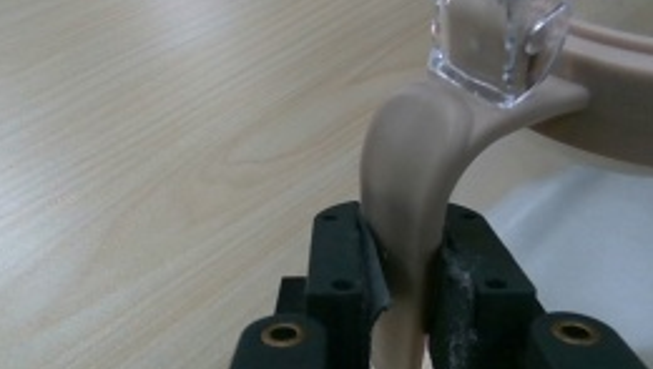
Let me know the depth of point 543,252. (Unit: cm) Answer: 16.9 cm.
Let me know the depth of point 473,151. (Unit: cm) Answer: 6.5 cm.
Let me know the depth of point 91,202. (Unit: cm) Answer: 21.0 cm.
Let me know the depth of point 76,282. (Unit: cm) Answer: 18.1 cm.
